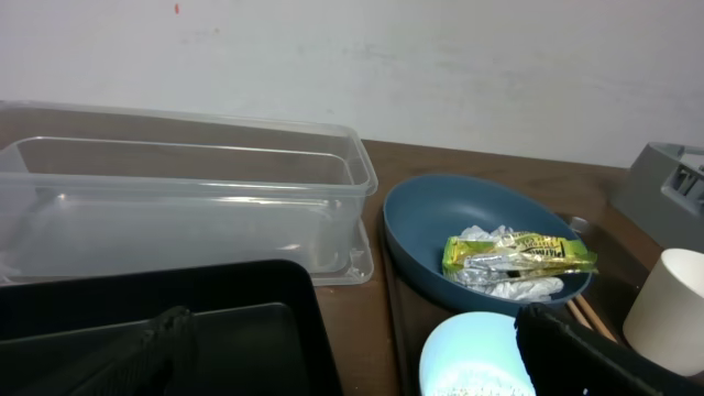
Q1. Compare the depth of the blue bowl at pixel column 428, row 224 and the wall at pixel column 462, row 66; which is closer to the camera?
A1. blue bowl

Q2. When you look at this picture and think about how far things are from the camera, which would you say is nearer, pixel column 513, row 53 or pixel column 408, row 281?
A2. pixel column 408, row 281

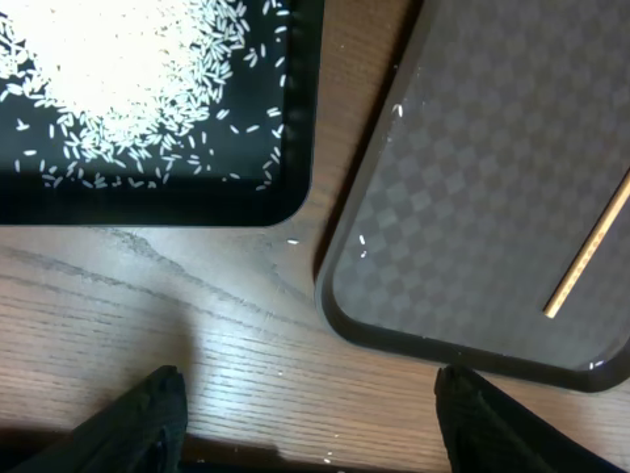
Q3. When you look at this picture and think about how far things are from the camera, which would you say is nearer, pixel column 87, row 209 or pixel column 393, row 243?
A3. pixel column 87, row 209

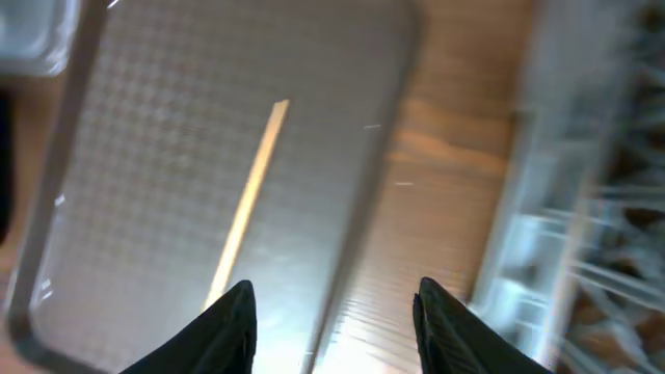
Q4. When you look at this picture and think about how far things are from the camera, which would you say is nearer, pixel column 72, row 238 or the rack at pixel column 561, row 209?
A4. rack at pixel column 561, row 209

